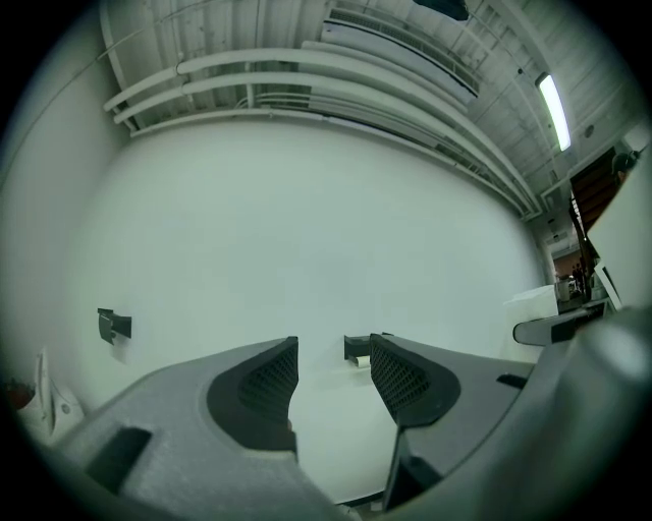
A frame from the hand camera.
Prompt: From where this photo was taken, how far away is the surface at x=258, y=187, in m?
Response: 0.686 meters

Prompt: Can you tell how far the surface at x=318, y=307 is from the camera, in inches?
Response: 22.4 inches

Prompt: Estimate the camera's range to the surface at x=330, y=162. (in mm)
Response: 841 millimeters

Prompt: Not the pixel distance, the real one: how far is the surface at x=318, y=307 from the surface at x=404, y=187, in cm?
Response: 93.3 centimeters

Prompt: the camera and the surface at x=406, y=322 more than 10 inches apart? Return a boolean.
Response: true

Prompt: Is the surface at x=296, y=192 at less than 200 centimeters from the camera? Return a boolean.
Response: true

